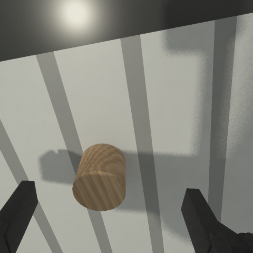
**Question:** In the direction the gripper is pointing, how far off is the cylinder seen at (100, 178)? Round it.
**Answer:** Approximately 1 cm.

